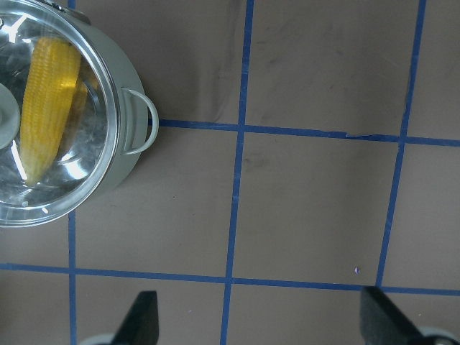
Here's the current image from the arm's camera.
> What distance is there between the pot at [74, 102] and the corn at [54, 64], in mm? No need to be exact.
51 millimeters
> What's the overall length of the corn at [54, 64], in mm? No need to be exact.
183 millimeters
